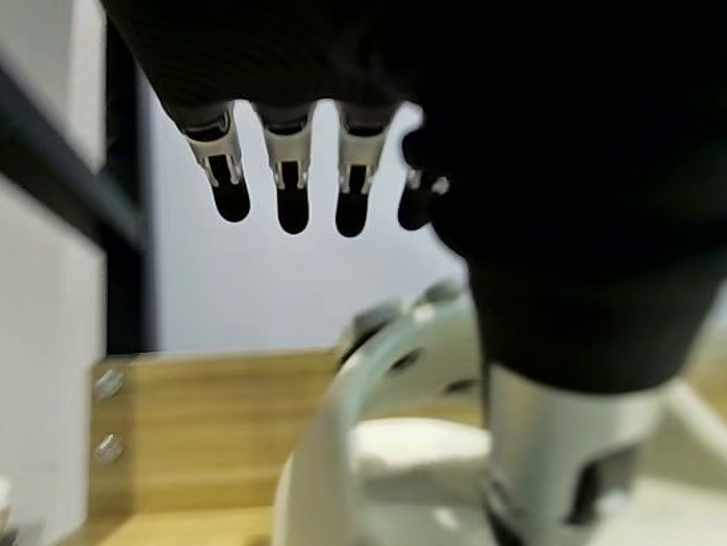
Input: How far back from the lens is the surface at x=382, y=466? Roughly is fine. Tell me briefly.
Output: Roughly 132 millimetres from the viewpoint.
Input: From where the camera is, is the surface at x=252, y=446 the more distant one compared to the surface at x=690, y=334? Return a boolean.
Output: true
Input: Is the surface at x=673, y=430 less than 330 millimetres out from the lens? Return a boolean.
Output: true
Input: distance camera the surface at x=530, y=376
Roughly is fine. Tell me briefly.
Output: Approximately 60 millimetres.
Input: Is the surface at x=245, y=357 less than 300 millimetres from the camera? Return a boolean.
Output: true
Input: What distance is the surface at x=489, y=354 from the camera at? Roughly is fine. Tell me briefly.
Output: 64 millimetres or so.
